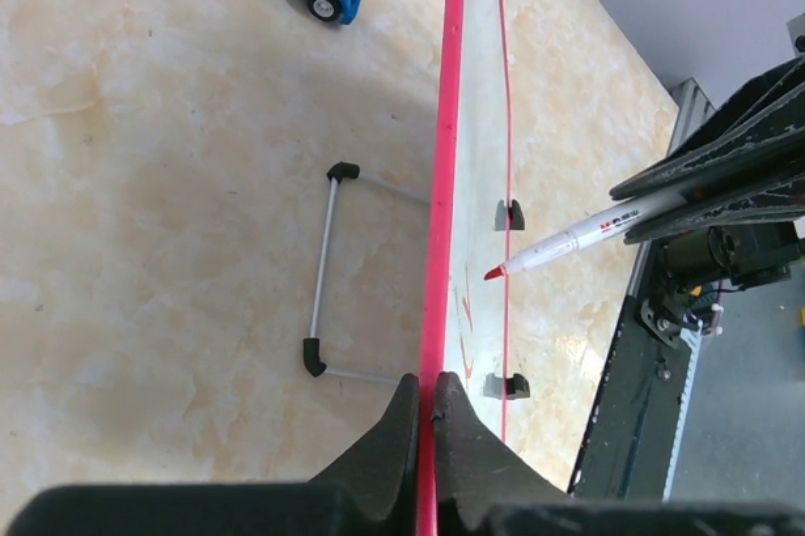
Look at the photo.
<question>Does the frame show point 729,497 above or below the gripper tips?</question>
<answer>In the frame, point 729,497 is below the gripper tips.</answer>
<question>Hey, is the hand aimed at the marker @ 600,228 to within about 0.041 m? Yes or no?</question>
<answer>No.</answer>
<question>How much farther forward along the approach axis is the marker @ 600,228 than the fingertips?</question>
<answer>Estimated 73 mm.</answer>
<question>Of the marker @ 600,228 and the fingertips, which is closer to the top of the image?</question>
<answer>The marker @ 600,228 is nearer the top of the image than the fingertips.</answer>
